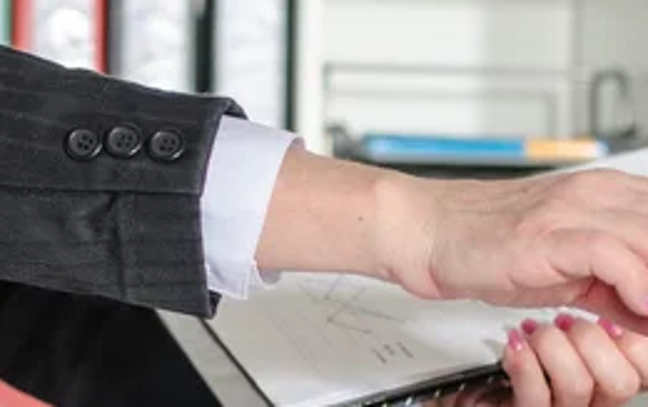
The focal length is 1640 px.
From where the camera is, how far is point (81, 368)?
108 centimetres

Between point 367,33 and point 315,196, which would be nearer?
point 315,196

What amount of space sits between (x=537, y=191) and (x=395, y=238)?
0.07 m

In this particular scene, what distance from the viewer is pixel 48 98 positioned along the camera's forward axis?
69 cm

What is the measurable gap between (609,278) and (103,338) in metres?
0.46

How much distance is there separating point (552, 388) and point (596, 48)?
1248 mm

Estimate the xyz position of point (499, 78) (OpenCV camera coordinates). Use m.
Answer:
(0.23, -0.16, 2.13)

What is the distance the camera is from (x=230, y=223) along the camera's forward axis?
27.4 inches

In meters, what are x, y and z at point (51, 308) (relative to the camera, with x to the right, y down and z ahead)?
(-0.19, 0.07, 1.11)

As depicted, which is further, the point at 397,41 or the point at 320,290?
the point at 397,41

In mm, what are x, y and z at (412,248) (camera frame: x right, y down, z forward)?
(38, 19, 710)

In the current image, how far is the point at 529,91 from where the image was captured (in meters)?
2.14

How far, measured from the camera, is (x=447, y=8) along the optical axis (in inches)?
83.6

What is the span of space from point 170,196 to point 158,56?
1070 millimetres

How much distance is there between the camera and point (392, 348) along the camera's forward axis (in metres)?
0.91

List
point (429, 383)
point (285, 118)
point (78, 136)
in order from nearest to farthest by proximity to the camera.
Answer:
point (78, 136), point (429, 383), point (285, 118)

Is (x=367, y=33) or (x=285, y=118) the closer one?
(x=285, y=118)

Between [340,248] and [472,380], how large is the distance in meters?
0.21

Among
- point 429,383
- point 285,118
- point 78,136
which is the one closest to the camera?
point 78,136

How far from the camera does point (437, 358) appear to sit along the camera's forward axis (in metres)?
0.89

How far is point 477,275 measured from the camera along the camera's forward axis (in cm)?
71

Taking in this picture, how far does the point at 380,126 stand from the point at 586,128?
26cm

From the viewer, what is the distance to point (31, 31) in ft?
5.67
